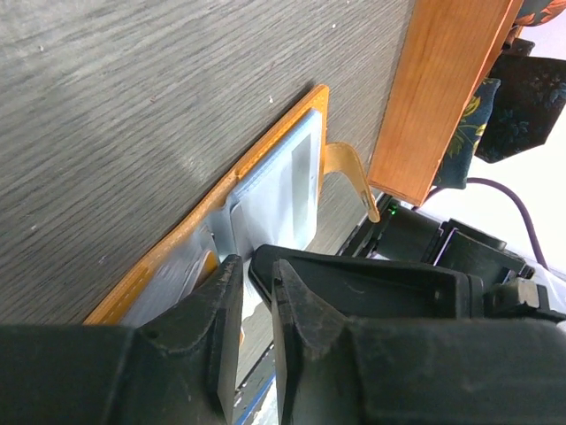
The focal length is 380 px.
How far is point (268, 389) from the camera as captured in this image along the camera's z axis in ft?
1.160

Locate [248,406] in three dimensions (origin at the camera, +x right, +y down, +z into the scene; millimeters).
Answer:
(-30, 166, 322)

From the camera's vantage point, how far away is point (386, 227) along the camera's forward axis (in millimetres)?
431

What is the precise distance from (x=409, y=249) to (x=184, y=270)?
34.1 centimetres

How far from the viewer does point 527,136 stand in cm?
30.1

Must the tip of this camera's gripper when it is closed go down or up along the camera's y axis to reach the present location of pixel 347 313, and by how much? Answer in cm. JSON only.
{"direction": "down", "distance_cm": 2.0}

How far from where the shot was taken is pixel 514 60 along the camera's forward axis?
0.989ft

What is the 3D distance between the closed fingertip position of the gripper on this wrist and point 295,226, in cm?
4.3

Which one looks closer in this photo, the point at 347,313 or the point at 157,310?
the point at 157,310

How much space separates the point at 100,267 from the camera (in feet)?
0.316

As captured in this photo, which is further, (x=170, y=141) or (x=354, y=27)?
(x=354, y=27)

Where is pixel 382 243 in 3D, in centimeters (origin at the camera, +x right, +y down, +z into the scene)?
(11.0, 3.4, 43.4)

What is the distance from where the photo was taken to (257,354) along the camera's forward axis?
0.919 ft

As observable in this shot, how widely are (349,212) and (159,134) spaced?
0.253m

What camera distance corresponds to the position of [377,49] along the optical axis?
0.679ft

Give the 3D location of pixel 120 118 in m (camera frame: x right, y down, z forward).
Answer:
(-0.036, -0.021, 0.082)

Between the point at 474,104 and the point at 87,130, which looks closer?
the point at 87,130

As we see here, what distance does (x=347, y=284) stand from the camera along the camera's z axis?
0.154 m

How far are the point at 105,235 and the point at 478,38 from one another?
22.7 cm

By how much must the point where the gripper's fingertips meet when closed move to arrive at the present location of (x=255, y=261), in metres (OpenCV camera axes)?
(0.000, 0.002, 0.010)

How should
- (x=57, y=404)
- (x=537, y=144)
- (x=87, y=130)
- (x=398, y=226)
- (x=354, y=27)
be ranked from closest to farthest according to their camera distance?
(x=57, y=404) → (x=87, y=130) → (x=354, y=27) → (x=537, y=144) → (x=398, y=226)

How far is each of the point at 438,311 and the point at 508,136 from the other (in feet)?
0.744

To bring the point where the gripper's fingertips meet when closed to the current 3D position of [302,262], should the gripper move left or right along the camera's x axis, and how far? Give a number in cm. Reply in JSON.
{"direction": "right", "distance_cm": 2.0}

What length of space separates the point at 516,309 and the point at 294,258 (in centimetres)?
7.9

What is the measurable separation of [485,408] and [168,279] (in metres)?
0.103

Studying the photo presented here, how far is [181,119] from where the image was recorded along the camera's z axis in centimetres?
9.9

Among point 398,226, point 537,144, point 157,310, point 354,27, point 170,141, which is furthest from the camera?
point 398,226
